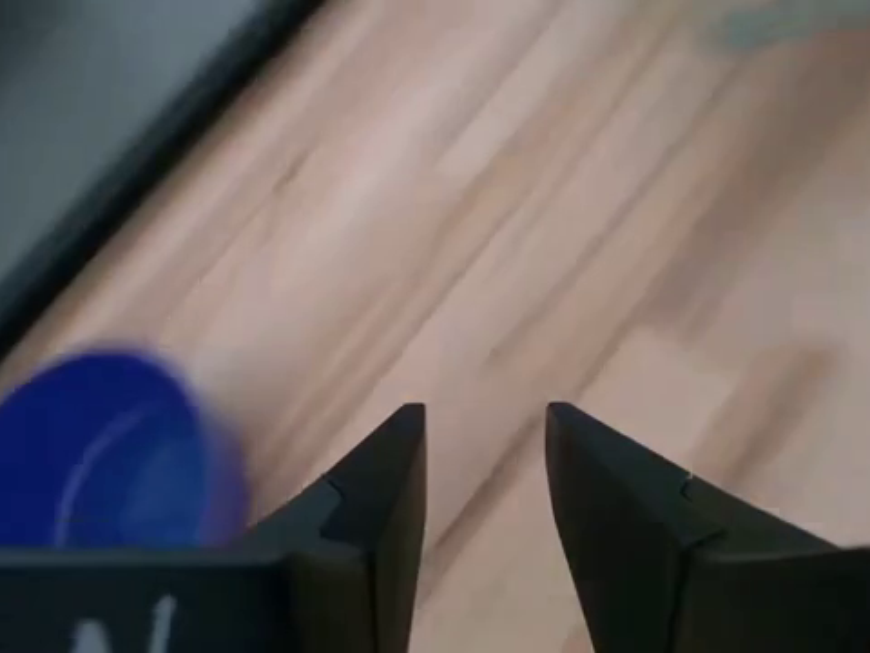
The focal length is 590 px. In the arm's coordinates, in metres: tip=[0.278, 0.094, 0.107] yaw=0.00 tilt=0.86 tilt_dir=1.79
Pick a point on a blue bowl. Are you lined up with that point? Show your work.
Blue bowl: at (98, 465)
Going straight down, the gripper lands at: (543, 530)
Offset right in the picture ≈ -0.194 m
Offset up in the picture ≈ 0.035 m
Picture right, in the arm's axes = (cos(yaw), sin(yaw)) = (cos(0.00), sin(0.00)) = (1.000, 0.000)
Picture up, in the arm's axes = (-sin(yaw), cos(yaw)) = (0.000, 1.000)
Move = offset right · picture right + offset up · picture up = -0.194 · (1.000, 0.000) + 0.035 · (0.000, 1.000) = (-0.194, 0.035) m
New position = tip + move = (0.278, 0.094) + (-0.194, 0.035) = (0.084, 0.129) m
Distance to move = √((-0.194)² + 0.035²) = 0.197 m
Lined up (within 0.02 m)? 0.197 ≥ 0.02, so no
